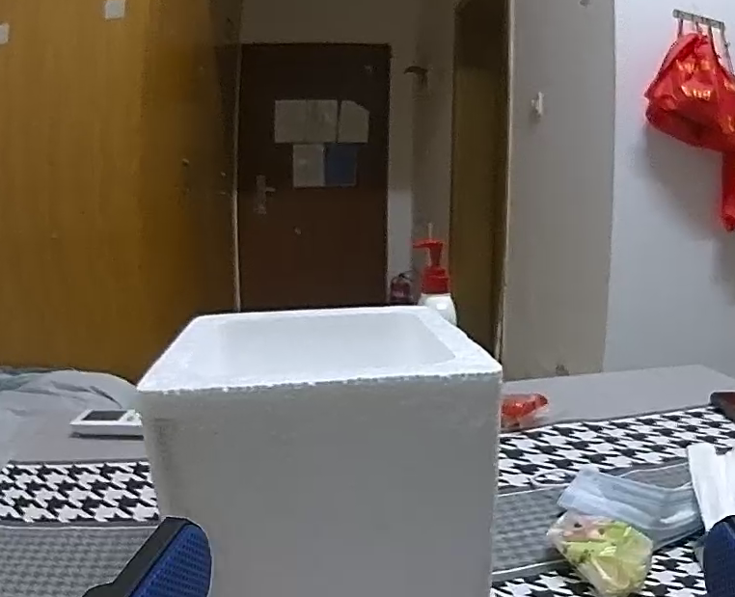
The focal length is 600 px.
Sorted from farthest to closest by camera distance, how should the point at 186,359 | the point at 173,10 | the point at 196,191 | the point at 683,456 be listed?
1. the point at 196,191
2. the point at 173,10
3. the point at 683,456
4. the point at 186,359

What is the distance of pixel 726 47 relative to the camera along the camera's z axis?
58.22 inches

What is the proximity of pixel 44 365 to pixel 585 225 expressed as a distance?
5.338 ft

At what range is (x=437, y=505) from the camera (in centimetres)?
28.6

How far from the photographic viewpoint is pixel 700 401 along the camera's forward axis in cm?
64.7

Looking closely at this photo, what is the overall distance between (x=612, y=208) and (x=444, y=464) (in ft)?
4.698

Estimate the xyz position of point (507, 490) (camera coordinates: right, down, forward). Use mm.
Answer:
(117, 162, 474)

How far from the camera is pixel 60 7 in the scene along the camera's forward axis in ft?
4.386

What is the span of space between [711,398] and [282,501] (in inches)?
23.17

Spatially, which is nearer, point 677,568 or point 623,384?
point 677,568

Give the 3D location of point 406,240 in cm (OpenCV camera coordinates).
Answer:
(26.9, -40.5, 415.4)

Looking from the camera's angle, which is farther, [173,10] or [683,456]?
[173,10]

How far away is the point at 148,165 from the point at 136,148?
4.48 inches

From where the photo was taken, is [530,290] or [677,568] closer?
[677,568]

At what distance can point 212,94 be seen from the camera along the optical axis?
273.2 cm

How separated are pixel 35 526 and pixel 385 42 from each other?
13.195 ft

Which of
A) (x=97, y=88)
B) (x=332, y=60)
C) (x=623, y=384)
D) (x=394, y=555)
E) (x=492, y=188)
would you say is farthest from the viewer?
(x=332, y=60)

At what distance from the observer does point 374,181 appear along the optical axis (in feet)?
13.304

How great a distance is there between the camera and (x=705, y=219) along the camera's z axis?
155.6 centimetres

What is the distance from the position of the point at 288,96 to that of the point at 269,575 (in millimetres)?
3950

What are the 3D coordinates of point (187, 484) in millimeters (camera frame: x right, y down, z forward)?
(-86, 84, 259)

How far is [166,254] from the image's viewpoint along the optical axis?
5.995 ft

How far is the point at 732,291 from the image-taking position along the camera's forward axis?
1.609 metres
